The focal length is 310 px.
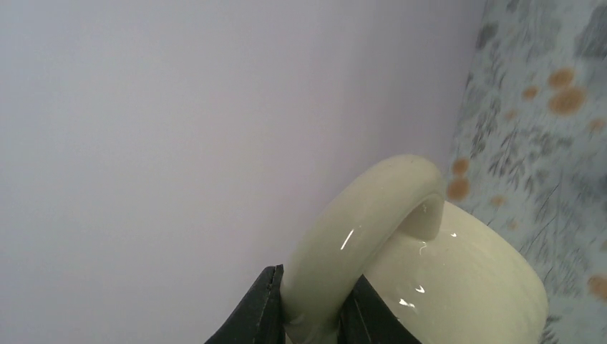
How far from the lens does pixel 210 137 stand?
0.337 metres

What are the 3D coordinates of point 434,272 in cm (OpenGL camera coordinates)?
(4.6, -3.6, -10.9)

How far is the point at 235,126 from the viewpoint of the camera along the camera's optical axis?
0.352m

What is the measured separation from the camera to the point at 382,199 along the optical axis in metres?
0.072

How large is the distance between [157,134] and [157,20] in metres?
0.117

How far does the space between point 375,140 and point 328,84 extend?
10.9 centimetres

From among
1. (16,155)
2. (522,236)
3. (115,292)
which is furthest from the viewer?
(522,236)

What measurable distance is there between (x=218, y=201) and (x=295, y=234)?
0.347 ft

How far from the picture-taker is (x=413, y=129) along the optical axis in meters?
0.495

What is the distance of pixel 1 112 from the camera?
0.826ft

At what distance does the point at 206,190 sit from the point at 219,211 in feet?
0.089

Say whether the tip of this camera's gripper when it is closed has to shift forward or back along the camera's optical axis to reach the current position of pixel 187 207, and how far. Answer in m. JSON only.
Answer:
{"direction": "forward", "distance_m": 0.229}

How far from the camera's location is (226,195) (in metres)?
0.346

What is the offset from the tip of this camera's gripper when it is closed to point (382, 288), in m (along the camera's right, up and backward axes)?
(0.024, -0.004, -0.006)

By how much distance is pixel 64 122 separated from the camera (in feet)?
0.895

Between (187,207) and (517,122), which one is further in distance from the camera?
(517,122)

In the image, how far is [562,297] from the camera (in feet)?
1.090

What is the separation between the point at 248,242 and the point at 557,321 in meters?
0.346

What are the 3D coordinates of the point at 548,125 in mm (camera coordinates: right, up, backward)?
(329, 61, -413)

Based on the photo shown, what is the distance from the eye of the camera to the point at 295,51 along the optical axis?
0.393 meters

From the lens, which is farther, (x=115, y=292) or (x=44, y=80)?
(x=115, y=292)

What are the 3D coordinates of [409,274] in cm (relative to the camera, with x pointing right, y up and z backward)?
(3.6, -3.6, -10.7)

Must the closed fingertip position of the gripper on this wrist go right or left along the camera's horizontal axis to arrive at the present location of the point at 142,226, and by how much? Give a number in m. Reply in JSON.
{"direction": "left", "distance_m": 0.162}

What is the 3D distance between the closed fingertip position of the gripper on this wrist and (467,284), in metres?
0.056

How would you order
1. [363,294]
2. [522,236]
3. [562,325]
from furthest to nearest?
[522,236] → [562,325] → [363,294]

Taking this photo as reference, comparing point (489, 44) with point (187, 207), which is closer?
point (187, 207)

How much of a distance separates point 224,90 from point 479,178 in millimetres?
390
